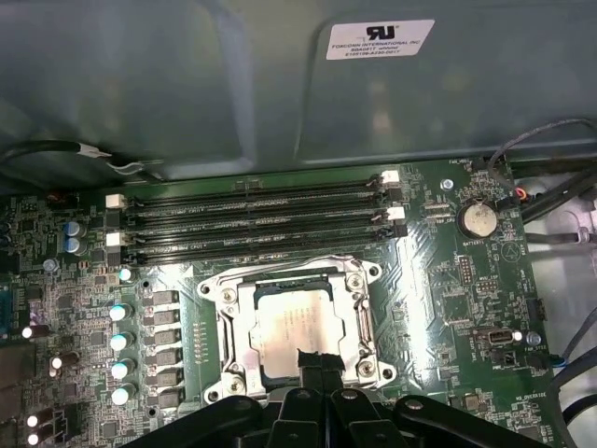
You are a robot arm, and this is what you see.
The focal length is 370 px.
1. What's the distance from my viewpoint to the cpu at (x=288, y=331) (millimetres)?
roughly 197 mm
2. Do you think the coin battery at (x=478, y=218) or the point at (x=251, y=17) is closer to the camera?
the point at (x=251, y=17)
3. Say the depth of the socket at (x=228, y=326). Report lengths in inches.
roughly 7.8 in
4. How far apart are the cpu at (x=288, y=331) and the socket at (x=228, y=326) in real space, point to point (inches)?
roughly 1.3 in
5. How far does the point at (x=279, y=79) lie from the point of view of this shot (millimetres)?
roughly 129 mm
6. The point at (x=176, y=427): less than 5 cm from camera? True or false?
false
